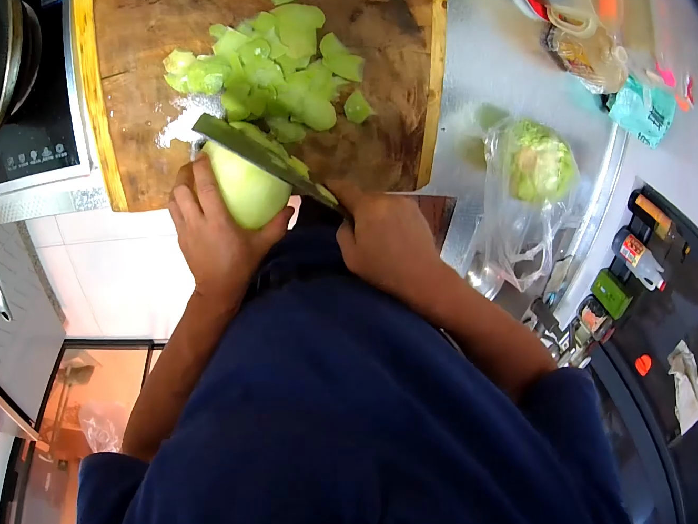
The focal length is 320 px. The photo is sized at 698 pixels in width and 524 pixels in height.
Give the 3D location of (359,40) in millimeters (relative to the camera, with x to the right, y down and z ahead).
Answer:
(29, -282, 346)

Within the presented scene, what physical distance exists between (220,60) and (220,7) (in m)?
0.073

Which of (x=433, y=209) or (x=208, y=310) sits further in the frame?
(x=433, y=209)

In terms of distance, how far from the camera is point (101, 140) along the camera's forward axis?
0.310 m

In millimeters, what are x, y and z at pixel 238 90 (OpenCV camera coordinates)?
(-123, -209, 333)

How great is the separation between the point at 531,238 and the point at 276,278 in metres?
0.384

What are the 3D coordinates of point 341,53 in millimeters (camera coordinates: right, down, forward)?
(4, -258, 342)

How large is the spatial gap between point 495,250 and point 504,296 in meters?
0.558

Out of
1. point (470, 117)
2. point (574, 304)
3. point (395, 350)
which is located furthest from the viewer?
point (574, 304)

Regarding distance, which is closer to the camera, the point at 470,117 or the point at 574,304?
the point at 470,117

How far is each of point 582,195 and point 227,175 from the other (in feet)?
2.858

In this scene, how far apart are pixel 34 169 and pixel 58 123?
9.4 cm

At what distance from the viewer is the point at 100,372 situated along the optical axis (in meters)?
1.569

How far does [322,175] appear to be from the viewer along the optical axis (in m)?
0.445

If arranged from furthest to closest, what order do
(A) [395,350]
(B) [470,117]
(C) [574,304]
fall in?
(C) [574,304], (B) [470,117], (A) [395,350]

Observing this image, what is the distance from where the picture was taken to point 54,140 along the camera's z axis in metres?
0.297

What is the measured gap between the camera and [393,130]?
43.6cm

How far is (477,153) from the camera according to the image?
0.569 meters

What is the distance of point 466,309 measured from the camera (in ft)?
0.959

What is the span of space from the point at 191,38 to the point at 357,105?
0.231 metres

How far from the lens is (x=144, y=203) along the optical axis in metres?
0.383

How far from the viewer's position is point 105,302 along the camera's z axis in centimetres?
144.9
